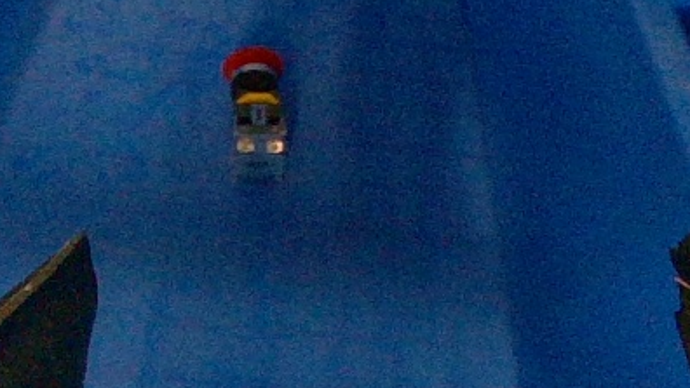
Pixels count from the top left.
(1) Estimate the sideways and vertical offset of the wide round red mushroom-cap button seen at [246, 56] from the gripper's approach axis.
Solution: 5.1 centimetres to the left / 12.1 centimetres down
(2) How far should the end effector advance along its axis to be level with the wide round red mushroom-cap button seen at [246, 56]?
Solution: 33.0 centimetres
